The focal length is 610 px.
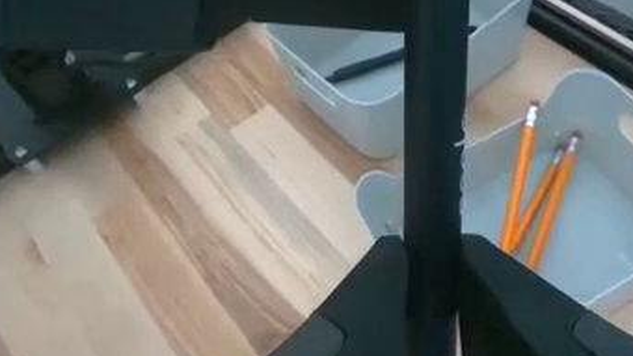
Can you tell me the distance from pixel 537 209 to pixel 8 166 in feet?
1.447

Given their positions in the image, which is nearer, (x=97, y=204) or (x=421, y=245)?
(x=421, y=245)

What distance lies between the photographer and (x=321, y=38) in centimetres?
52.5

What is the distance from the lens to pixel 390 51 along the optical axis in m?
0.546

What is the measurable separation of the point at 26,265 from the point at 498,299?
487 mm

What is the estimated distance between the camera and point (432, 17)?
3.44 inches

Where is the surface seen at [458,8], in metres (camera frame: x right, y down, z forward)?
(0.021, -0.025, 0.087)

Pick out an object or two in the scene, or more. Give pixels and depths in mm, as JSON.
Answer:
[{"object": "black pen", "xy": [371, 62], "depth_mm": 536}]

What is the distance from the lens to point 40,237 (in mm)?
508

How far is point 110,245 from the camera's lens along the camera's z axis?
490 mm

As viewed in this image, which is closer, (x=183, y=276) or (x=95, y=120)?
(x=183, y=276)

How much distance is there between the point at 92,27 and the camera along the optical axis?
3.22 inches

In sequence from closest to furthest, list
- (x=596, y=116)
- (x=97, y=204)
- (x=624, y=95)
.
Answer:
(x=624, y=95) < (x=596, y=116) < (x=97, y=204)

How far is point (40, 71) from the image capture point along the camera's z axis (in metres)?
0.518

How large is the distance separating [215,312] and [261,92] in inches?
8.06

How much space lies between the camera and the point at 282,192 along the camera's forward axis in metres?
0.486

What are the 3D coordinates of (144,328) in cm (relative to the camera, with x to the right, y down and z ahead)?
(-12.0, 10.6, 44.4)

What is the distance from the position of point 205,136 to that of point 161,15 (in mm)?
464
